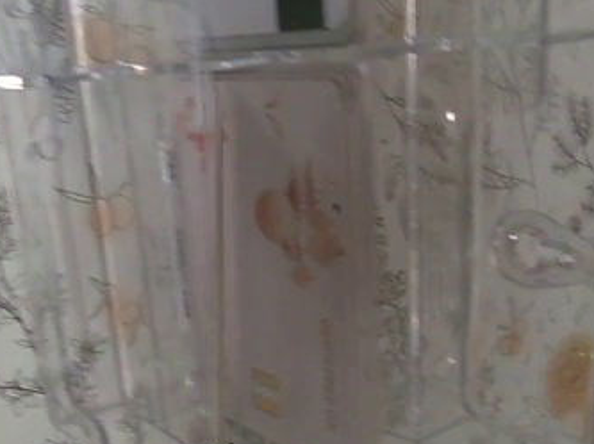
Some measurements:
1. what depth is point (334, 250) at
143 mm
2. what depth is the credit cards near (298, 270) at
148 mm
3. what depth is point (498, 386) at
314 mm
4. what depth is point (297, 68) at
138 mm
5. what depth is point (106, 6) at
179 mm
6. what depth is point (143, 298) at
202 mm
